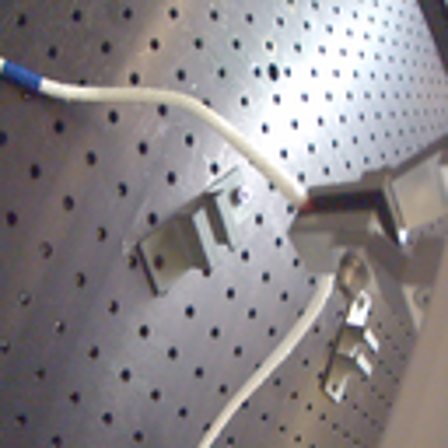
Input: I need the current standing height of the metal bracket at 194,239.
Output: Roughly 28 mm.
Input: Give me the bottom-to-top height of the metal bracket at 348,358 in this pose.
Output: Roughly 26 mm.
